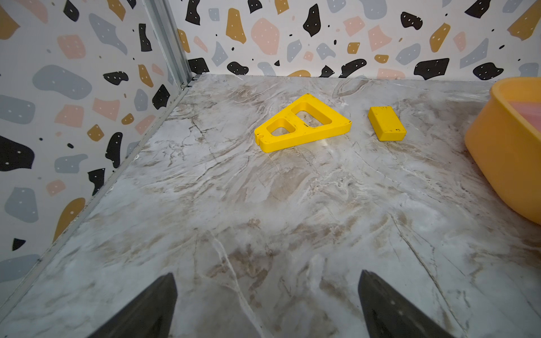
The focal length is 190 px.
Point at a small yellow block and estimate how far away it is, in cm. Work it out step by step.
Position in the image: (389, 129)
Edge pixels: (374, 130), (398, 117)
Size in the image = √((398 - 374)² + (130 - 117)²) = 27 px
Physical size ≈ 3.6 cm
Depth = focal length × physical size / size in the image = 190 × 3.6 / 27 = 25.3 cm
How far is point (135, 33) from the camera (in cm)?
33.4
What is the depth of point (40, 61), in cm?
22.1
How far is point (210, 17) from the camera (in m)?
0.372
